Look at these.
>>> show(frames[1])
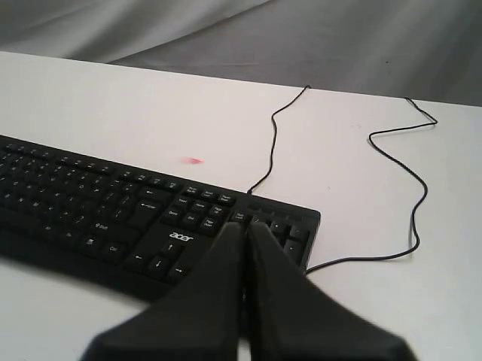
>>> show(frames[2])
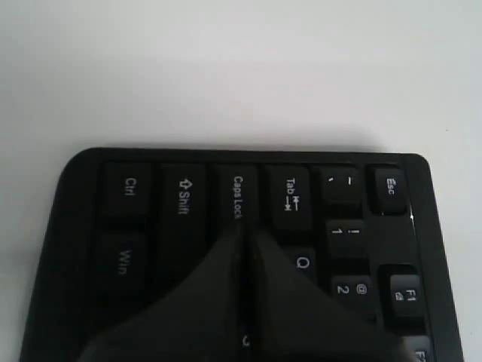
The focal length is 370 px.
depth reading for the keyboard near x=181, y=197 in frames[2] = 12.9 cm.
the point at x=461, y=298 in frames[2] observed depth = 15.4 cm.
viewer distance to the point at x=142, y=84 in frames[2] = 16.1 cm.
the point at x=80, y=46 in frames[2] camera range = 16.2 cm.
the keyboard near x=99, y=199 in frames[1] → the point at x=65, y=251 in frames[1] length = 6.5 cm.
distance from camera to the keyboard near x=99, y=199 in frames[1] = 37.6 cm.
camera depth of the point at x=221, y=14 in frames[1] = 119.6 cm.
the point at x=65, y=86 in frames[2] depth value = 15.5 cm.
